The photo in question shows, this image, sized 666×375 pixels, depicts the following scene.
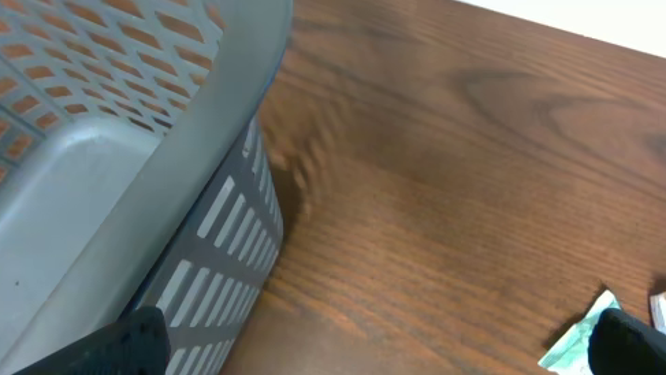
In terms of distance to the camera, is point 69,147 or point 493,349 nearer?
point 493,349

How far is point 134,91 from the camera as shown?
33.4 centimetres

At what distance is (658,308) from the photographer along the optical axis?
327 mm

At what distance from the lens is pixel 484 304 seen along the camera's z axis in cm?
35.9

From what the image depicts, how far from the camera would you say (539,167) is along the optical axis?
15.39 inches

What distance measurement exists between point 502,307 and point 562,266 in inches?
2.53

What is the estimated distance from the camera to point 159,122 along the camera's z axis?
37.2cm

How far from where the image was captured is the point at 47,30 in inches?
11.99

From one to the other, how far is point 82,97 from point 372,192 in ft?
0.828

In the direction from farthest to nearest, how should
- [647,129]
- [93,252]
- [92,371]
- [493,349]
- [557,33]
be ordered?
[557,33] > [647,129] > [493,349] > [93,252] > [92,371]

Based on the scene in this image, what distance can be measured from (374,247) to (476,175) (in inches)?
4.49

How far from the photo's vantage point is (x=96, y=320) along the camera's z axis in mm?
119

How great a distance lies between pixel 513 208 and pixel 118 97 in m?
0.339

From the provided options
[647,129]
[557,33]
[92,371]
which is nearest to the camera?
[92,371]

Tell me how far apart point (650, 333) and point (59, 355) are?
101mm

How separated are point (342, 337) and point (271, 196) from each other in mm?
145

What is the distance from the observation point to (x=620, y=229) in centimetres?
36.6

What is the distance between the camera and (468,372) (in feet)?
1.127

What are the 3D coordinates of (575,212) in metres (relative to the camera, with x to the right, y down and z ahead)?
(0.215, 0.023, 0.374)

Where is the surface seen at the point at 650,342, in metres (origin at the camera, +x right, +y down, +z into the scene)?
(0.055, 0.027, 0.072)

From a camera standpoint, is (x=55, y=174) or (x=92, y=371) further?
(x=55, y=174)

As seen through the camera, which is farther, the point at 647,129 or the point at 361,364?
the point at 647,129

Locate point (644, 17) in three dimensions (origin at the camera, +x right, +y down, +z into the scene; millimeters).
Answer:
(291, -159, 381)
